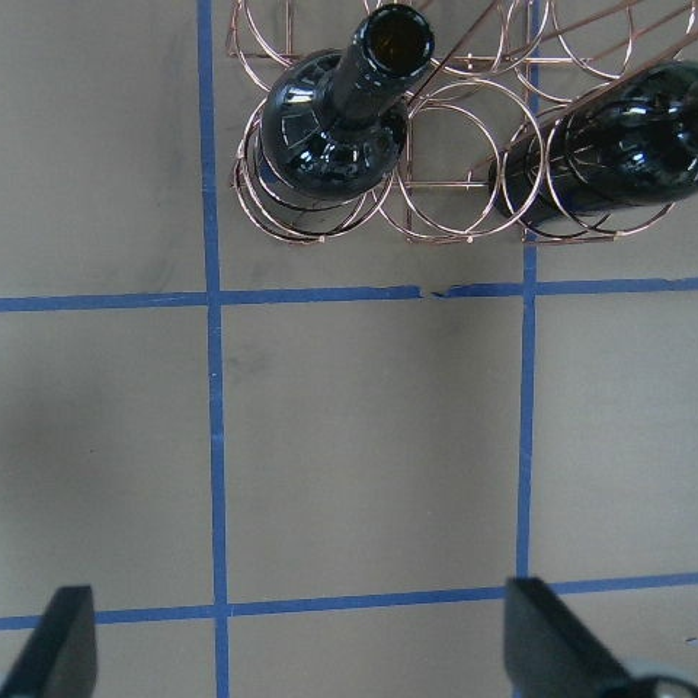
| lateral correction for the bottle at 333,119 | Right. |
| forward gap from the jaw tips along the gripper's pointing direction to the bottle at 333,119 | 143 mm. |
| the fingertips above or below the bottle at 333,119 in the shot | Below. |
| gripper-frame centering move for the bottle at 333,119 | Right: 26 mm; up: 145 mm. |
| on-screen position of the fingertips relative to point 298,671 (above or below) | Above. |
